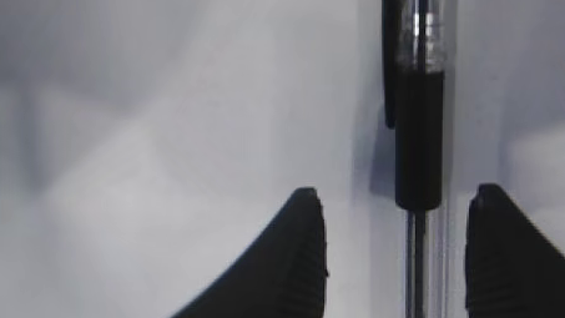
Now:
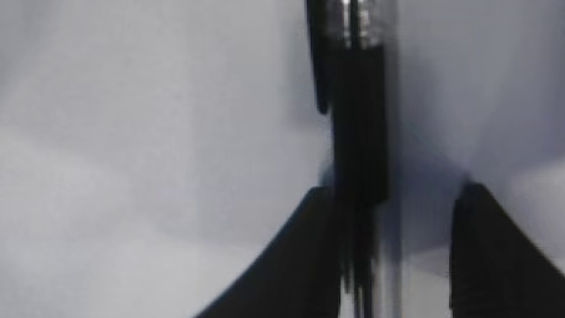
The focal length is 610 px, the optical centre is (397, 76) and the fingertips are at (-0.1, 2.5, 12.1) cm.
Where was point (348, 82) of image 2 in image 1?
[413, 101]
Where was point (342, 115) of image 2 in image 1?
[404, 130]
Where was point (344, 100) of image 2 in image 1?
[407, 117]
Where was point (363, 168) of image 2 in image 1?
[421, 175]
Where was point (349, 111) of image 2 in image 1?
[411, 127]
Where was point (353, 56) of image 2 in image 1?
[419, 79]
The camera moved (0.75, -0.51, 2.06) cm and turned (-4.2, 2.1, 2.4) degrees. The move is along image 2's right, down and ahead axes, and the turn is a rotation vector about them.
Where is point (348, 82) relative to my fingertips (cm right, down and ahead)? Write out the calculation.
Same point in image 1: (413, 101)
Lens distortion: small
With the camera's turn undone = (413, 101) rotated by (4.2, -2.1, -2.4) degrees = (391, 56)
Parallax in x = 391 - 348 = 43 px
Pixels from centre = 391 - 397 = -6 px
Depth = (focal length * move right - pixels from centre * move ahead) / parallax = (610 * 0.75 - (-6) * 2.06) / 43 = (457.5 - (-12.36)) / 43 = 469.86 / 43 = 10.9 cm
Right of the camera = (x - centre x) * depth / focal length = (348 - 397) * 10.9 / 610 = -0.9 cm
Down from the camera = (y - centre y) * depth / focal length = (82 - 76) * 10.9 / 610 = 0.1 cm
From the fingertips = (right, down, depth) - fingertips = (-0.9, 0.1, 10.9) - (-0.1, 2.5, 12.1) = (-0.8, -2.4, -1.2) cm
Between the fingers? no
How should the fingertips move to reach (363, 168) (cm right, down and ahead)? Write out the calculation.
Same point in image 1: (421, 175)
Lens distortion: small
With the camera's turn undone = (421, 175) rotated by (4.2, -2.1, -2.4) degrees = (402, 129)
Parallax in x = 402 - 363 = 39 px
Pixels from centre = 402 - 397 = 5 px
Depth = (focal length * move right - pixels from centre * move ahead) / parallax = (610 * 0.75 - 5 * 2.06) / 39 = (457.5 - 10.3) / 39 = 447.2 / 39 = 11.5 cm
Right of the camera = (x - centre x) * depth / focal length = (363 - 397) * 11.5 / 610 = -0.6 cm
Down from the camera = (y - centre y) * depth / focal length = (168 - 76) * 11.5 / 610 = 1.7 cm
From the fingertips = (right, down, depth) - fingertips = (-0.6, 1.7, 11.5) - (-0.1, 2.5, 12.1) = (-0.5, -0.8, -0.6) cm
Between the fingers? yes
